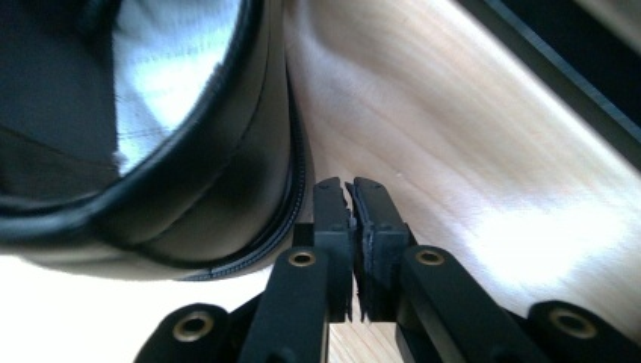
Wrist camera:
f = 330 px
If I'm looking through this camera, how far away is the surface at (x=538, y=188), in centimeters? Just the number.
13.7
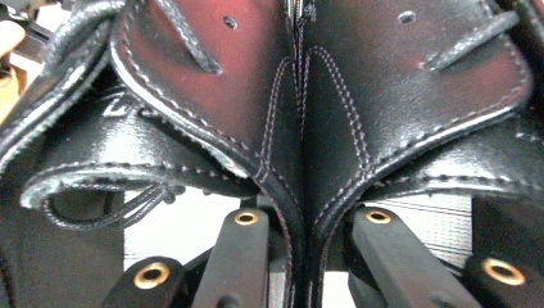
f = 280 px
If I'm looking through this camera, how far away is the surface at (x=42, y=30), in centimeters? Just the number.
33.7
